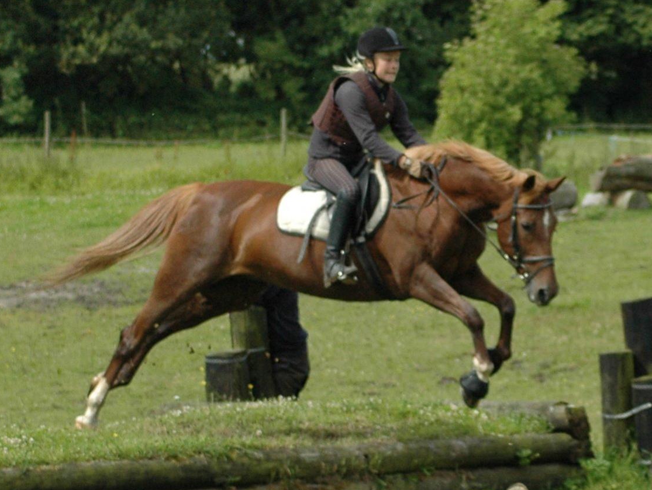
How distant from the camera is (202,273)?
56.7ft

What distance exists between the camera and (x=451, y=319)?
27785 millimetres

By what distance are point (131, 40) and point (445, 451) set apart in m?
66.5

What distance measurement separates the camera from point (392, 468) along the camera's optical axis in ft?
44.8

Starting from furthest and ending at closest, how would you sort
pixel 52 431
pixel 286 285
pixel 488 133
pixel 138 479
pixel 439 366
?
pixel 488 133 > pixel 439 366 > pixel 286 285 > pixel 52 431 > pixel 138 479

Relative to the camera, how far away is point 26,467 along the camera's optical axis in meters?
11.4

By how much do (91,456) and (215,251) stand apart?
17.5ft

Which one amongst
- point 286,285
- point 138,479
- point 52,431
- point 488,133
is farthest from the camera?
point 488,133

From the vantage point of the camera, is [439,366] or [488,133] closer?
[439,366]

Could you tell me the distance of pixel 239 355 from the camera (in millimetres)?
17343

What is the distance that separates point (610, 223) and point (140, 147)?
1978cm

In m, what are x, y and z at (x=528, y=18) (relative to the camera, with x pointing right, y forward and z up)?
(3.74, 45.85, 4.18)

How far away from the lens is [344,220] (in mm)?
16235

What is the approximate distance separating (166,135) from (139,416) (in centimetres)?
5776

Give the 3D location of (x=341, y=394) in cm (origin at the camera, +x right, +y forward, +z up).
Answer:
(13, 2113, -127)

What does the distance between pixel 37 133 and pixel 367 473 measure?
206ft

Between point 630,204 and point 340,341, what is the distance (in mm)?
17445

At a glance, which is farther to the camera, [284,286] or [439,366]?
[439,366]

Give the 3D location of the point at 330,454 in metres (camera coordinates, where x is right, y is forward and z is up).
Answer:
(0.02, 13.24, -1.11)

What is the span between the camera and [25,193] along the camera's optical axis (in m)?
38.1

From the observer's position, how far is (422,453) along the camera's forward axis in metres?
13.9

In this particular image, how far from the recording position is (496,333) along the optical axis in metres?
26.1

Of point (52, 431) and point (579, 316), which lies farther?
point (579, 316)
